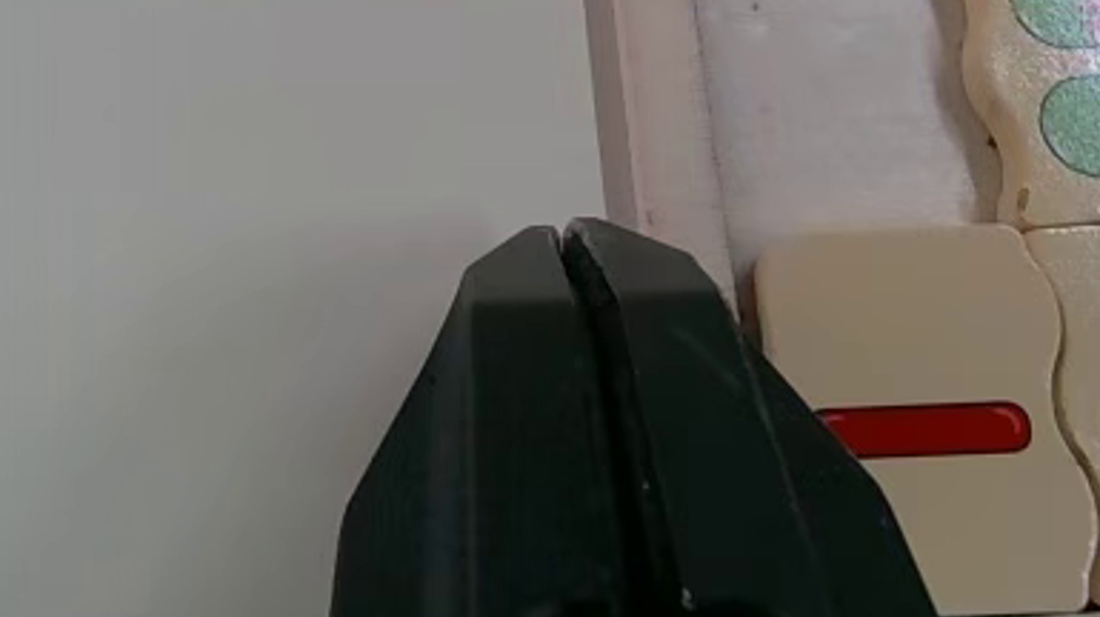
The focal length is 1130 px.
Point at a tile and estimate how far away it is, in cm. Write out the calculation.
Pixel: (912, 338)
Endpoints: (893, 233), (964, 615)
Apparent size = sqrt((964 - 893)^2 + (615 - 233)^2) = 389 px
Real size: about 3.6 cm
Depth = focal length * real size / apparent size = 1130 * 3.6 / 389 = 10.5 cm
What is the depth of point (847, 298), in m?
0.112
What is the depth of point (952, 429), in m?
0.107
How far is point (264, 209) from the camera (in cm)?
11.9
